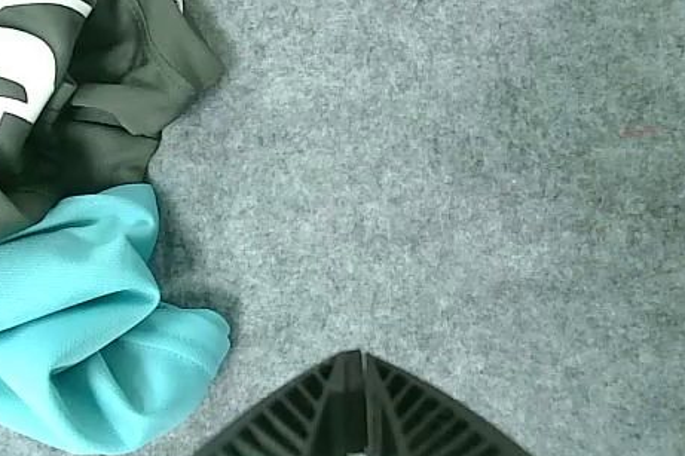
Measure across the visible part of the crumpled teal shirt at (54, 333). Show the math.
True size ≈ 8.7 cm
Edges: (4, 242), (121, 454)
Apparent size = √((121 − 4)² + (454 − 242)²) = 242 px
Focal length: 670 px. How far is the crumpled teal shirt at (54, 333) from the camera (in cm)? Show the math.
Depth = focal length × true size / apparent size = 670 × 8.7 / 242 = 24.1 cm
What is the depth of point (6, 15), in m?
0.247
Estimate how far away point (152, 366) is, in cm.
25.0
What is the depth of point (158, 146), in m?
0.283
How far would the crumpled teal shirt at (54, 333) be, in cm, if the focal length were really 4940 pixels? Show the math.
Depth = focal length × true size / apparent size = 4940 × 8.7 / 242 = 177.6 cm
